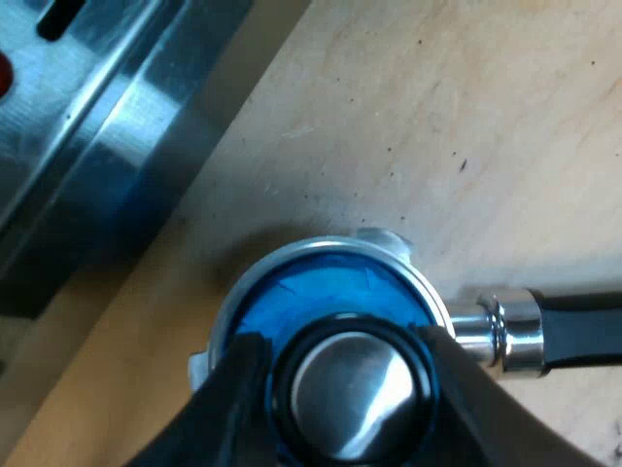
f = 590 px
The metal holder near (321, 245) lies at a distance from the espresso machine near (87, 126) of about 5.6 cm.
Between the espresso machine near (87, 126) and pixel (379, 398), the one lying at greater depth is the espresso machine near (87, 126).
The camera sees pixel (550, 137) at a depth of 18.2 cm.
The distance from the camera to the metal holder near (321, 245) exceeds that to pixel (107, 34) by 2.9 cm.
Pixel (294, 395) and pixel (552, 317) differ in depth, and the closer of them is pixel (294, 395).
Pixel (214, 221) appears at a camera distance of 16.6 cm.
